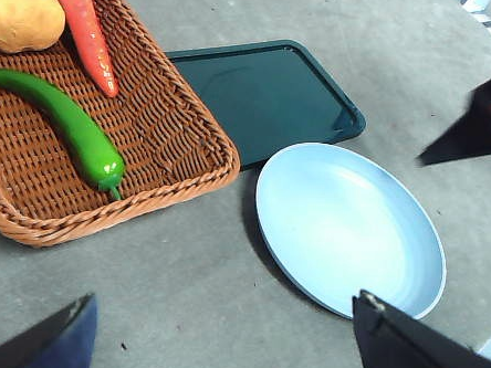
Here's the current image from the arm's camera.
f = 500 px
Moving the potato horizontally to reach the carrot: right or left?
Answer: right
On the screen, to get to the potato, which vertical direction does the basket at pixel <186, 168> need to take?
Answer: up
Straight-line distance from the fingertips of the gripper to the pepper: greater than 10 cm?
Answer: yes
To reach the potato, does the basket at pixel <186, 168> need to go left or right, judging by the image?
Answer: left
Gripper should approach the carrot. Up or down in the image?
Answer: up
